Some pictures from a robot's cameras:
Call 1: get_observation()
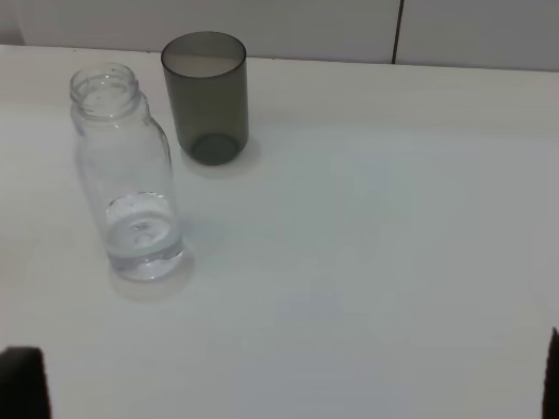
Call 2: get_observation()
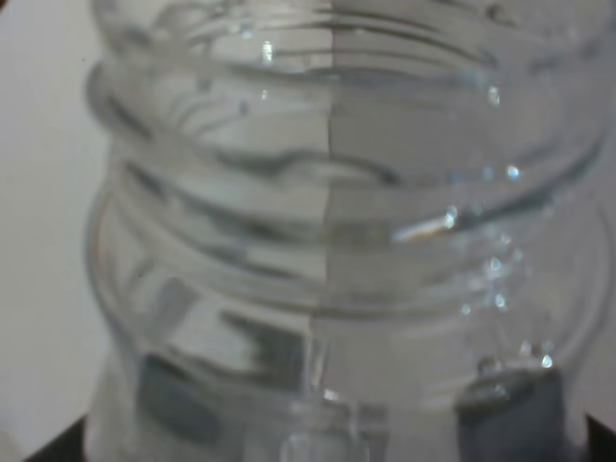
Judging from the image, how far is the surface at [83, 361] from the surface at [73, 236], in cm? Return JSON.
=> {"answer_cm": 4.6}
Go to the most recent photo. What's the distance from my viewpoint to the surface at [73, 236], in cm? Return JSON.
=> {"answer_cm": 21.4}
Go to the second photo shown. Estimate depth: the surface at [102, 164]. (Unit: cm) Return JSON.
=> {"answer_cm": 22.3}
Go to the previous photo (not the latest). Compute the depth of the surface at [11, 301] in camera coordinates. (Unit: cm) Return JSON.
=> {"answer_cm": 44.6}
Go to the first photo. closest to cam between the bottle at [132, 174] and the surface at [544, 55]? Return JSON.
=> {"answer": "bottle at [132, 174]"}
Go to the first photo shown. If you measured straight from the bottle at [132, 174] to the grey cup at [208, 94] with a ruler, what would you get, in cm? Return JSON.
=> {"answer_cm": 12.0}
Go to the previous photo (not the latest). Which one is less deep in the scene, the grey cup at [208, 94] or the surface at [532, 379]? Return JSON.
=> {"answer": "surface at [532, 379]"}
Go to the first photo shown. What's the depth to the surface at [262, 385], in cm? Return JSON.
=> {"answer_cm": 40.2}
